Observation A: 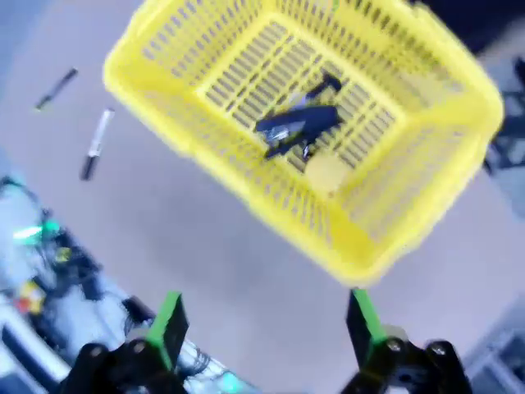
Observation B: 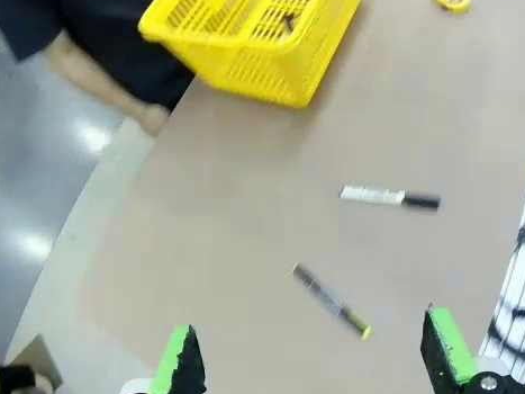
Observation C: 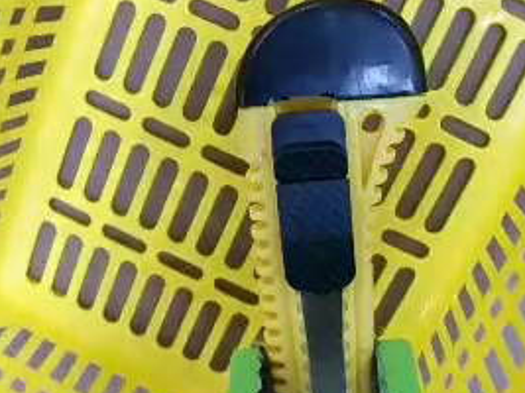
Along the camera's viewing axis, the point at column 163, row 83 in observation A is 13.3 inches out.
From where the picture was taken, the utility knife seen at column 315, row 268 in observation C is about 5.0 inches away.
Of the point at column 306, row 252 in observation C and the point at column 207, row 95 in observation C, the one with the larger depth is the point at column 207, row 95 in observation C.
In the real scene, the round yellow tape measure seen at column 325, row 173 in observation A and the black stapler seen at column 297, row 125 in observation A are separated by 3.5 inches, point to point.
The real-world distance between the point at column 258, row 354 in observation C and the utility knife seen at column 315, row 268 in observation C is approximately 1.0 inches.
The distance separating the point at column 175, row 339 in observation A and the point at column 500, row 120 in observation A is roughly 13.0 inches.
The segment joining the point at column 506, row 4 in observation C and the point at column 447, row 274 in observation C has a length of 4.5 inches.
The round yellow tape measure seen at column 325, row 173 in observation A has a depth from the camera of 16.9 inches.
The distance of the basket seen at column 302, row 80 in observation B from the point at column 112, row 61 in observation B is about 18.6 inches.
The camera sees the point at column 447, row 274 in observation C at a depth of 11.5 inches.
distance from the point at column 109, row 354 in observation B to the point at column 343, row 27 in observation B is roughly 60.2 inches
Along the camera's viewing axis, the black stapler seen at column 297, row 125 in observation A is 15.2 inches out.
